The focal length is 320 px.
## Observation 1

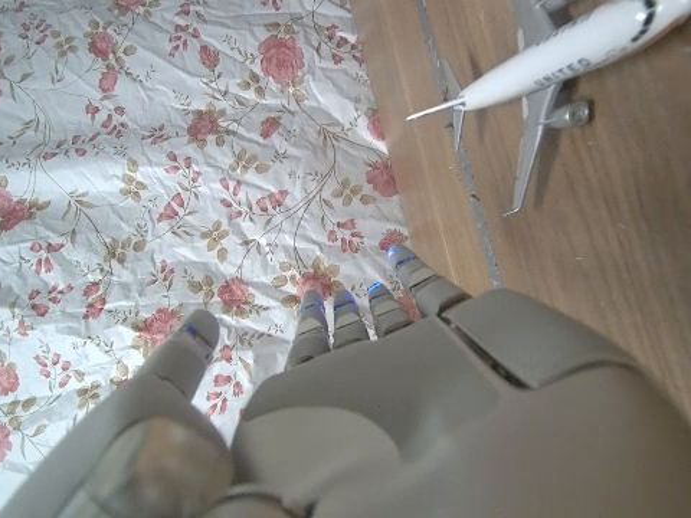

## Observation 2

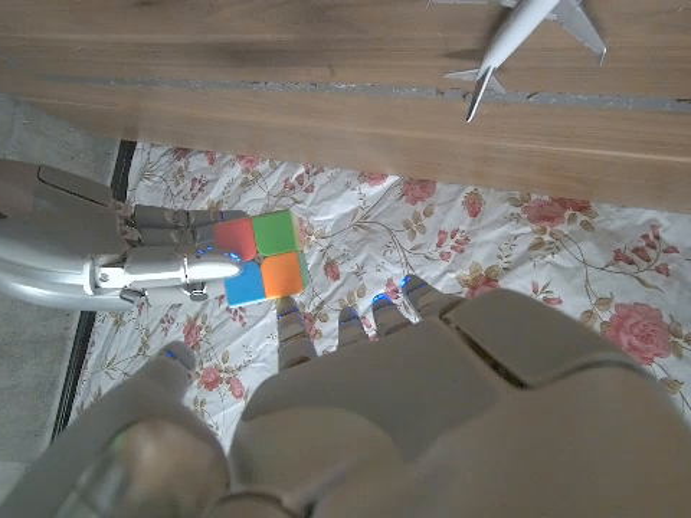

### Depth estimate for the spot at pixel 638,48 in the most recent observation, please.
23.4 cm or so.

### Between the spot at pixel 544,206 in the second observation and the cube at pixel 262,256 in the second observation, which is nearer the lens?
The cube at pixel 262,256 in the second observation is closer to the camera.

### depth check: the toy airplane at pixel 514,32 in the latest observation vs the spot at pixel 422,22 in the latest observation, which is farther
the spot at pixel 422,22 in the latest observation

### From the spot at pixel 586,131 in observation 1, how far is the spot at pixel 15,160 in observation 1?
Just about 80.5 cm.

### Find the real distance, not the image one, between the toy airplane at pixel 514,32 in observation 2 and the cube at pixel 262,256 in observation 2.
It comes to 21.3 cm.

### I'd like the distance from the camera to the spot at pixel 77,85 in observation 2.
It's about 54.1 cm away.

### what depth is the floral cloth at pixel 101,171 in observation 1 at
Depth: 54.5 cm.

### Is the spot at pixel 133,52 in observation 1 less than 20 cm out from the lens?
No

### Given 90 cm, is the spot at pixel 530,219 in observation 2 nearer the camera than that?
Yes

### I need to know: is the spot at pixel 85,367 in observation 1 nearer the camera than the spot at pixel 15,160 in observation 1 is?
Yes

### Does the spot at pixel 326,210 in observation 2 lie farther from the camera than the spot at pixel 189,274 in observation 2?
Yes

